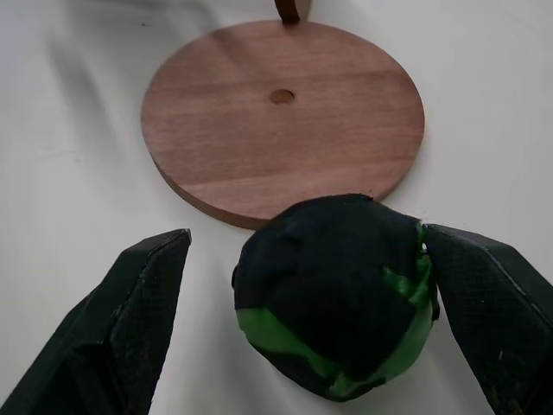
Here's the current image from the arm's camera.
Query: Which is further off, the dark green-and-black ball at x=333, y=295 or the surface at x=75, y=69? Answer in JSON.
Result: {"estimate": "surface at x=75, y=69"}
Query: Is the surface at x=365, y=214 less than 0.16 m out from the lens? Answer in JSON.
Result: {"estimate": true}
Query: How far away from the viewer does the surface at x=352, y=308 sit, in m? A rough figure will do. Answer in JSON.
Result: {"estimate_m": 0.08}
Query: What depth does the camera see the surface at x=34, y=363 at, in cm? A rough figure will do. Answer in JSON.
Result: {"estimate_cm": 6}
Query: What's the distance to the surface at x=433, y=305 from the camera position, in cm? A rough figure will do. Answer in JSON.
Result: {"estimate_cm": 9}
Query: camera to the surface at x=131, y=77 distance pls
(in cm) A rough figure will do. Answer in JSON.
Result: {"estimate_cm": 20}
